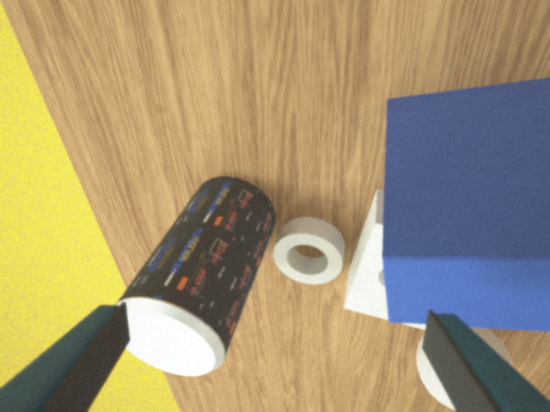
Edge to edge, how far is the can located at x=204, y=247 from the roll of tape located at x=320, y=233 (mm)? ~6 millimetres.
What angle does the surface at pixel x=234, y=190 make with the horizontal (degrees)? ~90°.
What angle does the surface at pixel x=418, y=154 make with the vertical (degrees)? ~0°.
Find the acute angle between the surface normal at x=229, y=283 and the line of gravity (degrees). ~90°.
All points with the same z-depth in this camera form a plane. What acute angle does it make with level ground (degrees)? ~40°.
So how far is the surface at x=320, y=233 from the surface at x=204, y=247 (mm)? ~92 millimetres.
